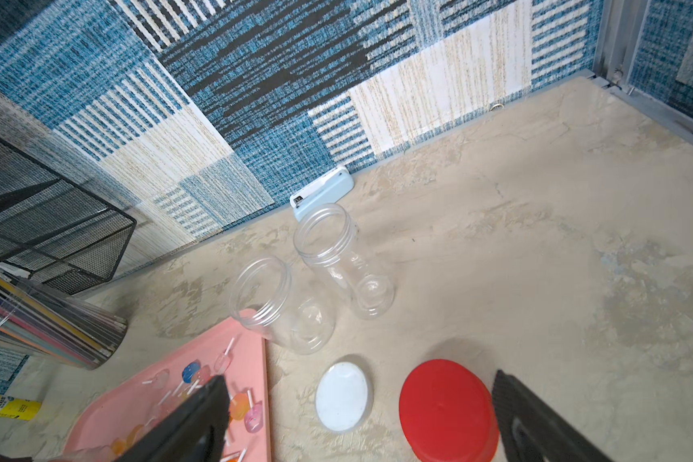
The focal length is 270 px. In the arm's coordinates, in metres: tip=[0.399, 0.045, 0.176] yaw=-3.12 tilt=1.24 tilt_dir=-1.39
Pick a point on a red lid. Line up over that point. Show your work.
Red lid: at (445, 415)
Spot straight below the gripper: (442, 451)
Error right in the image ≈ 0.006 m
Error up in the image ≈ 0.019 m
Image right, in the arm's axes = (cos(yaw), sin(yaw)) = (cos(-3.12), sin(-3.12)) = (-1.000, -0.022)
Image up, in the arm's axes = (-sin(yaw), cos(yaw)) = (0.022, -1.000)
Move = error right × image right + error up × image up = 0.006 × (-1.000, -0.022) + 0.019 × (0.022, -1.000) = (-0.006, -0.019) m
Goal = tip + move = (0.399, 0.045) + (-0.006, -0.019) = (0.393, 0.026) m
Distance to move = √((-0.006)² + (-0.019)²) = 0.01992 m
Lined up before moving (within 0.02 m)? 0.01992 < 0.02, so yes
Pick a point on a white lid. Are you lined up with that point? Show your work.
White lid: at (342, 396)
Spot straight below the gripper: (442, 451)
Error right in the image ≈ -0.087 m
Error up in the image ≈ 0.043 m
Image right, in the arm's axes = (cos(yaw), sin(yaw)) = (cos(-3.12), sin(-3.12)) = (-1.000, -0.022)
Image up, in the arm's axes = (-sin(yaw), cos(yaw)) = (0.022, -1.000)
Move = error right × image right + error up × image up = -0.087 × (-1.000, -0.022) + 0.043 × (0.022, -1.000) = (0.088, -0.041) m
Goal = tip + move = (0.399, 0.045) + (0.088, -0.041) = (0.487, 0.004) m
Distance to move = √(0.088² + (-0.041)²) = 0.097 m
Lined up (within 0.02 m)? 0.097 ≥ 0.02, so no
